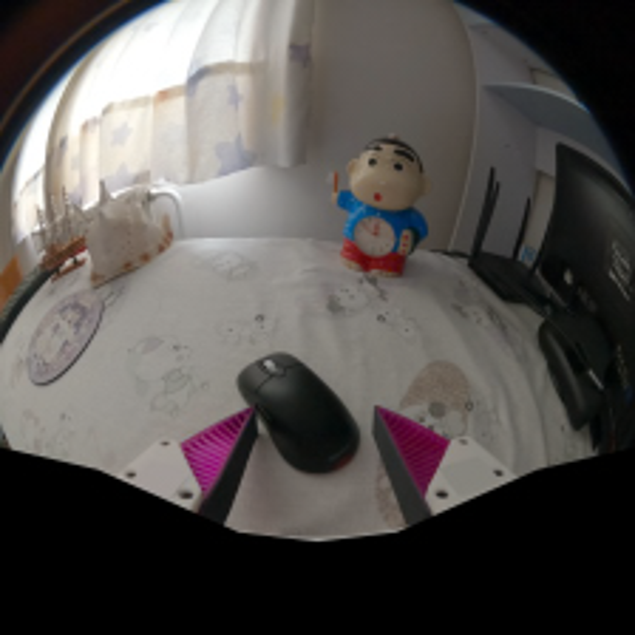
Prompt: How far into the scene is the surface at <426, 208>, counting from the camera? Tell me briefly.
Response: Looks like 61.9 centimeters.

Prompt: How far into the scene is the surface at <449, 273>, counting from the camera? Tell me briefly.
Response: Looks like 42.6 centimeters.

Prompt: How far into the scene is the surface at <423, 375>, counting from the camera? Tell me briefly.
Response: Looks like 24.7 centimeters.

Prompt: How far into the scene is the surface at <361, 239>, counting from the camera? Tell me briefly.
Response: Looks like 36.5 centimeters.

